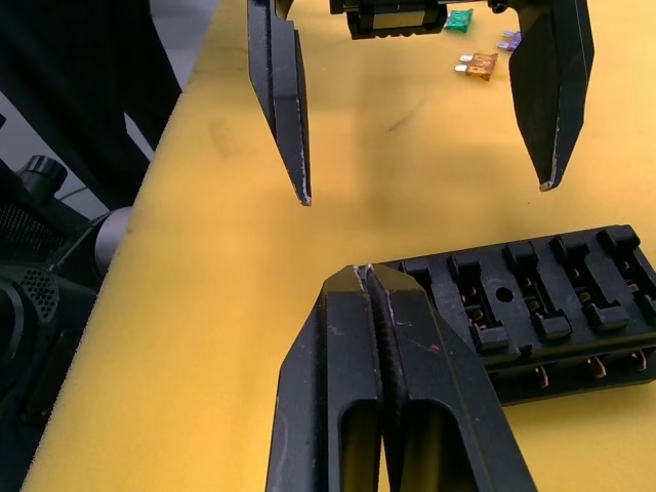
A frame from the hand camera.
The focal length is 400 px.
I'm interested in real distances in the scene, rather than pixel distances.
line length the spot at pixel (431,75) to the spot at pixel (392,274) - 155mm
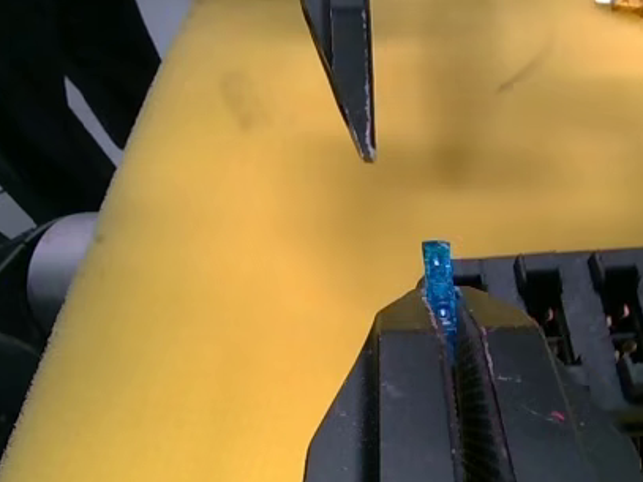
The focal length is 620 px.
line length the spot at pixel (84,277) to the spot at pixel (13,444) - 45mm
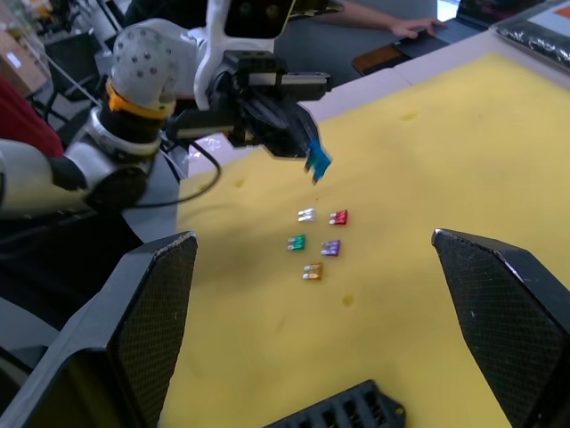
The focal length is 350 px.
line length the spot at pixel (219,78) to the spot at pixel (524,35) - 549mm
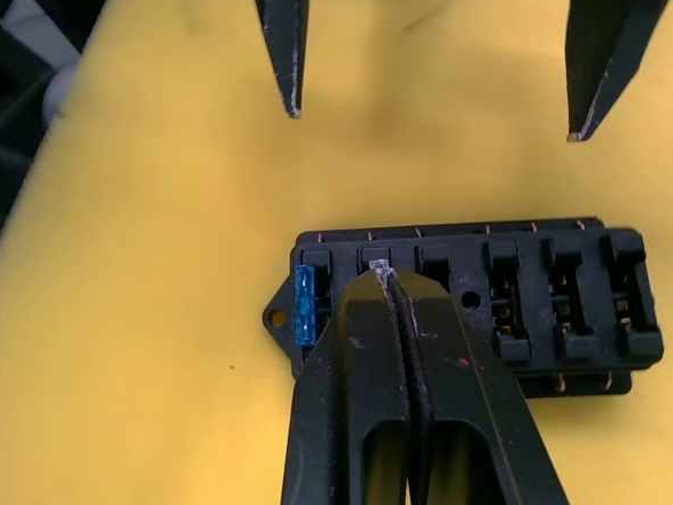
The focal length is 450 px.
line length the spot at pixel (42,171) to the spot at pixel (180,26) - 72mm
